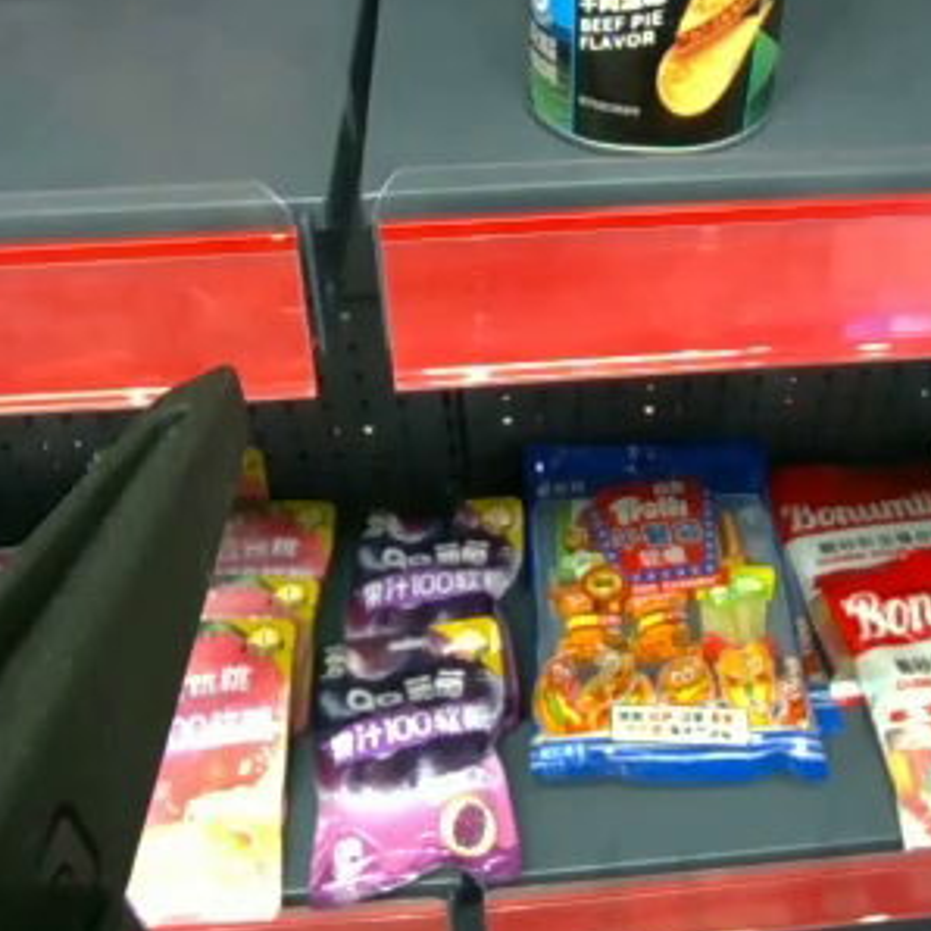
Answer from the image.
As a diptych made by cutting this image in two, which panel omits the blue pack, left or right?
=> Left
On a centred gripper, which side is a bumper pad against the blue pack least needed, left or right?
=> Left
